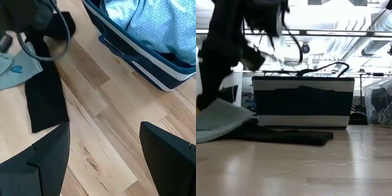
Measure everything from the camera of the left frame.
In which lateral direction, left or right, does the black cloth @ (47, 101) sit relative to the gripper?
left
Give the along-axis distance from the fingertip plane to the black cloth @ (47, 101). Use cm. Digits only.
27.9
